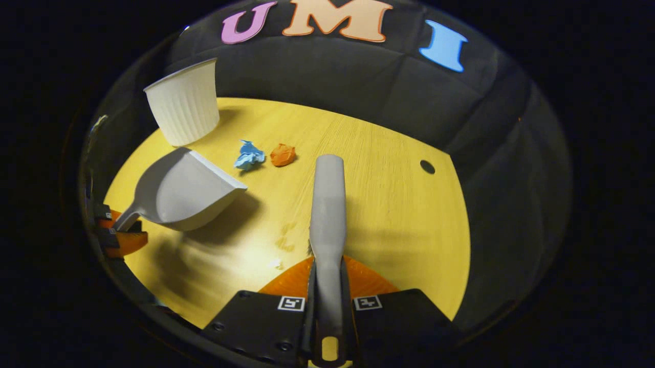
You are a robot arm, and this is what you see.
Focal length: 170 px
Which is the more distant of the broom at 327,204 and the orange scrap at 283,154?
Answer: orange scrap
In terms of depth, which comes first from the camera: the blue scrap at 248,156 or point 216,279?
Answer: point 216,279
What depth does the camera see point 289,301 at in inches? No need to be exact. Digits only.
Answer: 3
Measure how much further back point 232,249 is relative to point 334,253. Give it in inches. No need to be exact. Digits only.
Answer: 4
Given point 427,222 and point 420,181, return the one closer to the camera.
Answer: point 427,222
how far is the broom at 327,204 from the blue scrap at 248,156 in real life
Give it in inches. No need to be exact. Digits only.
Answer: 11
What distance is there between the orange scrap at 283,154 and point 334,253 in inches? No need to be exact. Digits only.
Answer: 12
